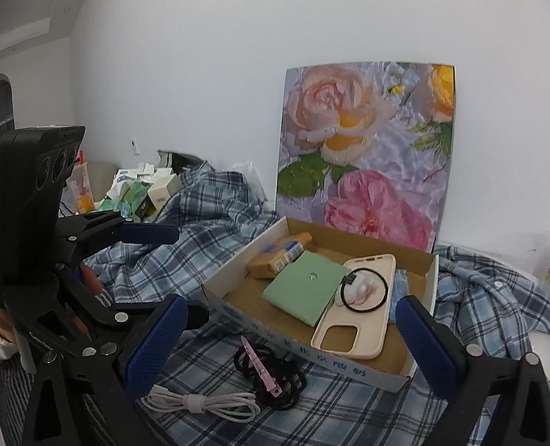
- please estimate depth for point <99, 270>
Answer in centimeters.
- 34.5 cm.
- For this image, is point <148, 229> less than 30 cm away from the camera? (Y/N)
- Y.
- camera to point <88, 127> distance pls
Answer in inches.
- 52.5 in.
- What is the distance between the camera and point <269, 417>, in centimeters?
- 16.5 cm.
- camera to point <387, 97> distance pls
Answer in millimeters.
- 299 mm.
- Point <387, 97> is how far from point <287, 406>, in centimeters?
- 39.4 cm.
